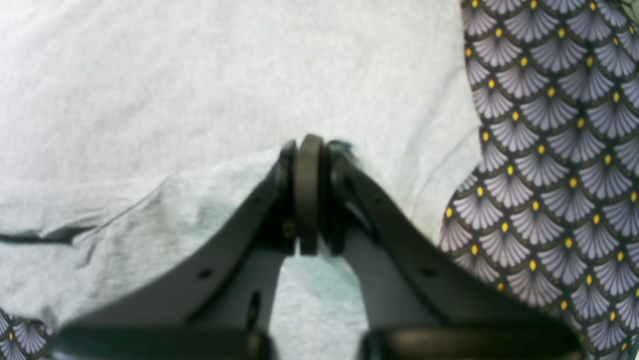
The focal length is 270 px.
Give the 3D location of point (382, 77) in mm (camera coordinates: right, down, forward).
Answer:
(43, -72, 190)

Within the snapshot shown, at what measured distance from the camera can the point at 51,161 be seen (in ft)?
0.615

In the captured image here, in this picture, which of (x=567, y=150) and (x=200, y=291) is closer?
(x=200, y=291)

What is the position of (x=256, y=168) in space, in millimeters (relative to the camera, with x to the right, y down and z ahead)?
(-40, -7, 174)

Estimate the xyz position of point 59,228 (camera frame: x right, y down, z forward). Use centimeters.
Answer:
(-16.6, 3.1, 17.2)

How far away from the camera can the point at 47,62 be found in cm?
19.6

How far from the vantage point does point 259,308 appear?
0.078m

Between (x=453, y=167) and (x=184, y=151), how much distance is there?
18.3 cm

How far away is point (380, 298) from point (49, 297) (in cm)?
21.9

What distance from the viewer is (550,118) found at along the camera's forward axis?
18.6cm

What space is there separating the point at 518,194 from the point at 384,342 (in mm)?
194

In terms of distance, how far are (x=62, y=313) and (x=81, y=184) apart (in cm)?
8.2

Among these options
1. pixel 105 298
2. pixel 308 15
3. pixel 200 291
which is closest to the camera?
pixel 200 291

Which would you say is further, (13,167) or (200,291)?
(13,167)

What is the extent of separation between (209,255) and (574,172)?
23.0 centimetres

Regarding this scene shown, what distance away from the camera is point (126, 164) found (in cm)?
18.7

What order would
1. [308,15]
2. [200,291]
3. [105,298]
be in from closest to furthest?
[200,291], [105,298], [308,15]

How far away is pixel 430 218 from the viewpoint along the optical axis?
0.184m

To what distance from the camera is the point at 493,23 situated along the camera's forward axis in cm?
19.4

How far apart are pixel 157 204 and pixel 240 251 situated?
0.129 m

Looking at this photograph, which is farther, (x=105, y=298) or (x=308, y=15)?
(x=308, y=15)

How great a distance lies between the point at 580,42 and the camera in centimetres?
18.1

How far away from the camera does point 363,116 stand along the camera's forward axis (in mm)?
189
